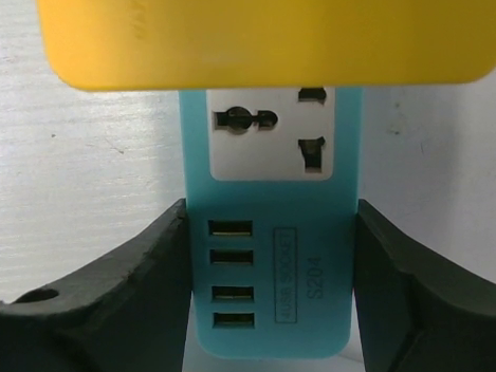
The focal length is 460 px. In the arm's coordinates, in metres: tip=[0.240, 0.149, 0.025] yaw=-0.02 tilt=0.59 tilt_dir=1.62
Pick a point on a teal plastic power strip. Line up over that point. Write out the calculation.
Teal plastic power strip: at (273, 227)
Where the gripper would land: (275, 209)
Offset right in the picture ≈ 0.001 m
Offset up in the picture ≈ 0.005 m (as if seen from straight overhead; perspective puts the point's pixel below the landing spot)
Picture right, in the arm's axes = (cos(yaw), sin(yaw)) = (cos(-0.02), sin(-0.02)) = (1.000, -0.020)
Picture up, in the arm's axes = (-sin(yaw), cos(yaw)) = (0.020, 1.000)
Move = offset right * picture right + offset up * picture up = 0.001 * (1.000, -0.020) + 0.005 * (0.020, 1.000) = (0.001, 0.005) m
Goal = tip + move = (0.240, 0.149) + (0.001, 0.005) = (0.241, 0.154) m
Length of the move = sqrt(0.001^2 + 0.005^2) = 0.005 m
Already lined up (within 0.02 m)? 0.005 < 0.02, so yes
